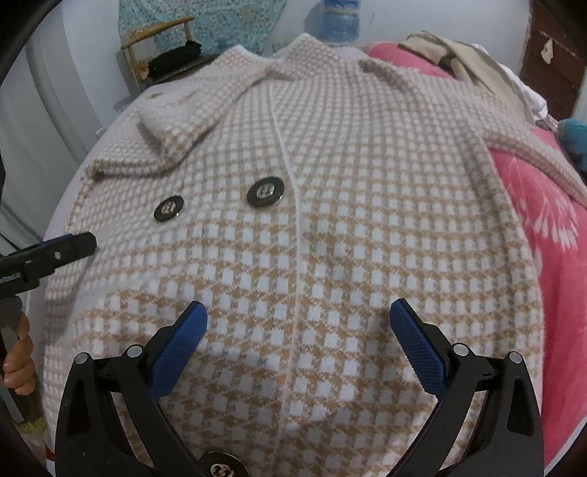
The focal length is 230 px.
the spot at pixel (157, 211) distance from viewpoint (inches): 5.8
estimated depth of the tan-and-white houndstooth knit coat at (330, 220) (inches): 5.4
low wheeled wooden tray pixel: No low wheeled wooden tray in this image.
